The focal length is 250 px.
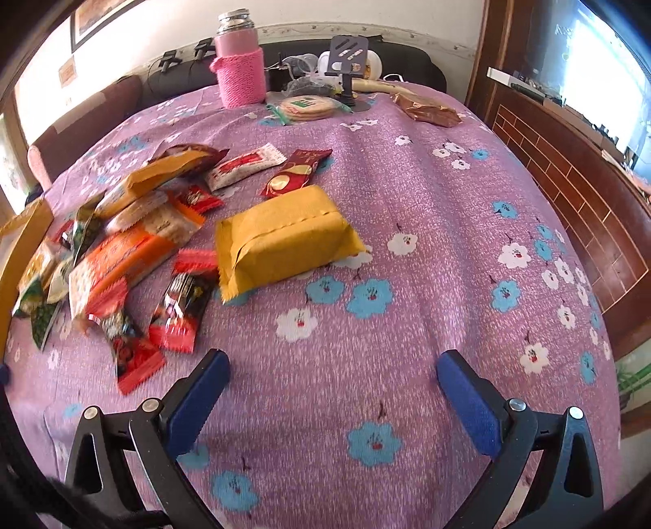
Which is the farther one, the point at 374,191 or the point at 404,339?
the point at 374,191

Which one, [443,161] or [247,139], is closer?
[443,161]

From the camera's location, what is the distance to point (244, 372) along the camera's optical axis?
110 millimetres

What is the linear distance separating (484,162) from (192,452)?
1.106 ft

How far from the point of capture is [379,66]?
1.211 feet

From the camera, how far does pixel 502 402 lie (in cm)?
6.3

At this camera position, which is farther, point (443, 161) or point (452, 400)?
point (443, 161)

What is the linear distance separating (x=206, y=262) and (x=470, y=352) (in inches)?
6.13

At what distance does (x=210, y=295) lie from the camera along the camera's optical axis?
133 mm

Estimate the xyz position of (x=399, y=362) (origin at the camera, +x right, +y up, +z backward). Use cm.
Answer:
(3.2, -3.9, -11.1)

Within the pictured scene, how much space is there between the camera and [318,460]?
86 mm

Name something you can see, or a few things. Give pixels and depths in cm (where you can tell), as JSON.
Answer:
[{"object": "pink knit-sleeved flask", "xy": [240, 69]}, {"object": "yellow paper-wrapped packet", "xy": [281, 240], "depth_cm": 12.2}, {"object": "red candy wrappers", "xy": [175, 309], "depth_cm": 11.2}]

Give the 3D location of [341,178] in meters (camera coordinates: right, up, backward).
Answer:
(0.007, 0.081, -0.189)

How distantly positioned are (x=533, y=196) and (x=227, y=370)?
302mm

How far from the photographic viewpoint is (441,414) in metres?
0.093

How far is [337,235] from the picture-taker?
0.127 metres

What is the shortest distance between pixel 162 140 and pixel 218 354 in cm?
35.0

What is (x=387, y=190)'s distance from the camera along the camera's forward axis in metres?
0.182
